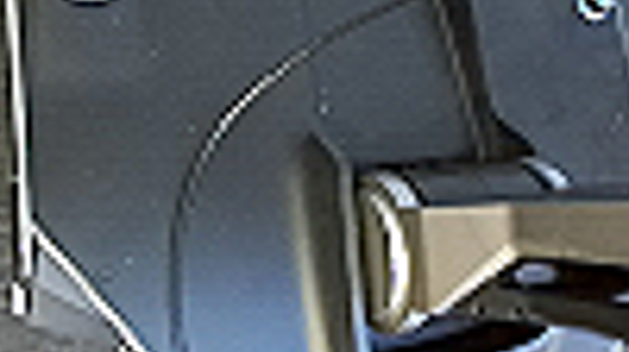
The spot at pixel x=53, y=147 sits 16.1 in from the camera.
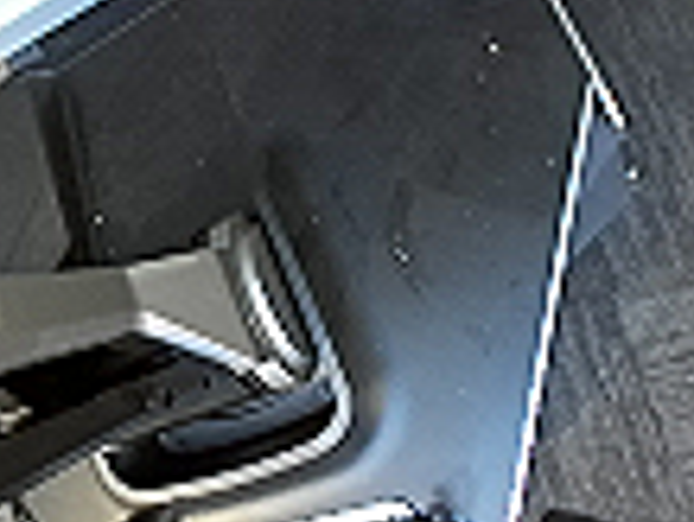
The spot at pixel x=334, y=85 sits 16.7 in from the camera.
